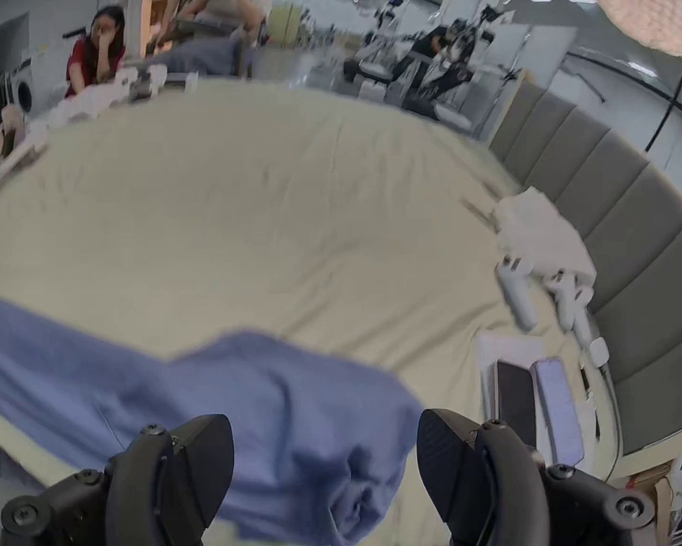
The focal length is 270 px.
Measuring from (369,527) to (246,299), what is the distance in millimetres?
241

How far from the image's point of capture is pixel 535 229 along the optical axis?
45.8 centimetres

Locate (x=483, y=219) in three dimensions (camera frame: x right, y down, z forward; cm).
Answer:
(29.6, -11.6, 50.7)

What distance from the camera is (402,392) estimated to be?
22.5 cm

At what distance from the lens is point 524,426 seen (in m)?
0.236

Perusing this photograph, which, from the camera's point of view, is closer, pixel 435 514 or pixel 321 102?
pixel 435 514

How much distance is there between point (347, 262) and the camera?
331 mm

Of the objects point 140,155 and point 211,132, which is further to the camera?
point 211,132

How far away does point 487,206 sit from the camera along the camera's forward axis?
553 millimetres

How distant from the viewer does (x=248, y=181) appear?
1.276ft

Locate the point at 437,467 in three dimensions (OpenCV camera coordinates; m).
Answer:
(0.040, 0.077, 0.085)

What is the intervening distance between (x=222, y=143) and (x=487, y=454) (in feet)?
1.859

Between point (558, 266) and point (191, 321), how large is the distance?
23.73 inches

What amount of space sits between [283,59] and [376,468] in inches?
216.25

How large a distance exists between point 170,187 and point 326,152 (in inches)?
11.85

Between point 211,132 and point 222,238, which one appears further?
point 211,132

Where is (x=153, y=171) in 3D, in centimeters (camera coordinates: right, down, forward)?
(-30.9, -17.7, 36.0)

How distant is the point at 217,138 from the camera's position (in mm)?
464

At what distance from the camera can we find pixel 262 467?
0.160 metres

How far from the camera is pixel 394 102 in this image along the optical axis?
9.619 ft

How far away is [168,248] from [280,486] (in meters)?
0.277

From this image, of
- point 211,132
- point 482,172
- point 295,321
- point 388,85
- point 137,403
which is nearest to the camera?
point 137,403

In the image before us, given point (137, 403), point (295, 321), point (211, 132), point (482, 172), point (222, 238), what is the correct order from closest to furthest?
1. point (137, 403)
2. point (295, 321)
3. point (222, 238)
4. point (211, 132)
5. point (482, 172)
